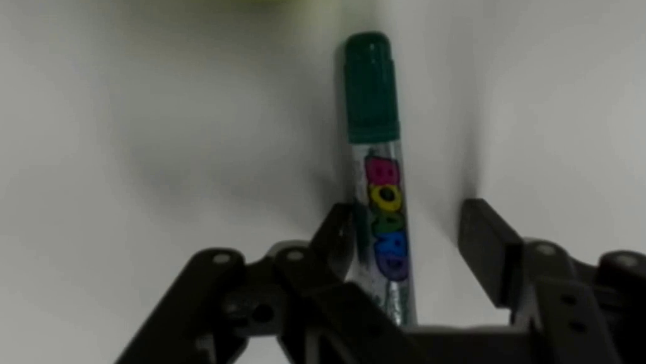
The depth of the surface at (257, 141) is 0.157 m.
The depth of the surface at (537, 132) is 0.163 m.
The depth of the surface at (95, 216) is 0.159 m.
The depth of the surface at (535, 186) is 0.167 m.
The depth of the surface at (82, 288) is 0.165 m.
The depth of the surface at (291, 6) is 0.147 m.
